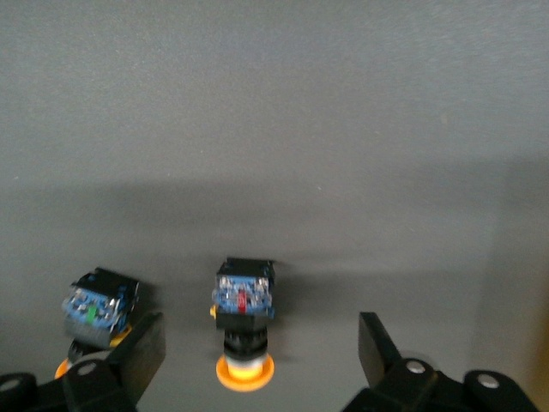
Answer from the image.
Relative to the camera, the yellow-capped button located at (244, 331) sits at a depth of 209 mm.
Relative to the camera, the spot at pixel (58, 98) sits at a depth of 206 mm.
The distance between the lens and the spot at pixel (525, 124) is 188 mm.
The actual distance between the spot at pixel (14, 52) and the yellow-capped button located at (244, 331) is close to 222 mm.
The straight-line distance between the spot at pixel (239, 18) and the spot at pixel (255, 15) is 9 mm.
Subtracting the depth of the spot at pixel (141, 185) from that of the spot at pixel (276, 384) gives 33 mm.
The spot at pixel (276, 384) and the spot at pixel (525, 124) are 239 mm apart.
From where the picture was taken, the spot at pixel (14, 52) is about 201 mm away.
